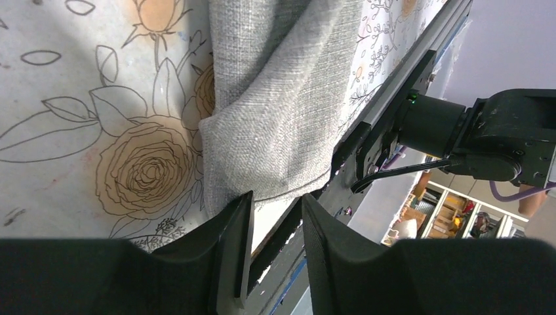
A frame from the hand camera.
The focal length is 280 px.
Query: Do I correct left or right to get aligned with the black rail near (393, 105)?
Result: right
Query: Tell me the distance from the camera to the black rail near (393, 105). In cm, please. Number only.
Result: 30.9
